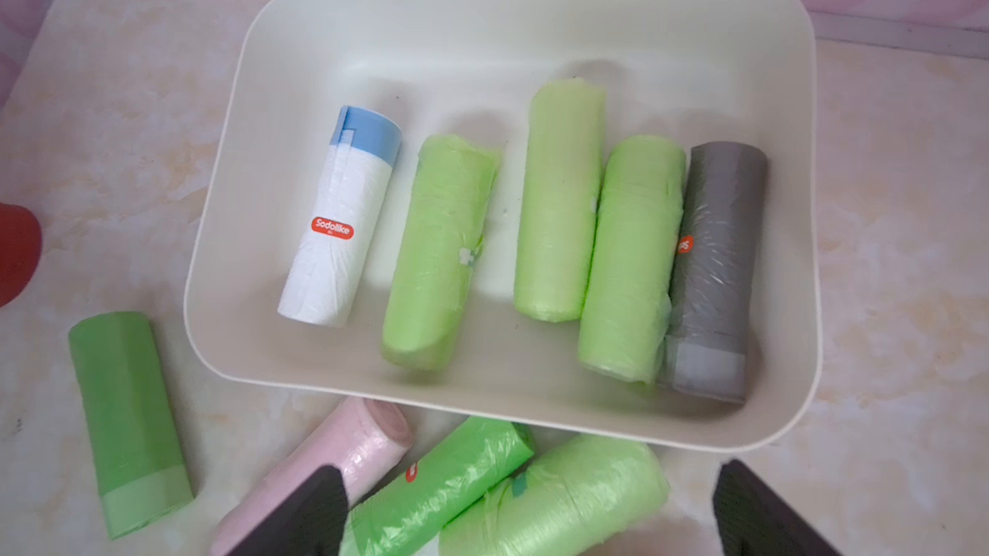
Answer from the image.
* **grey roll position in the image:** (717, 261)
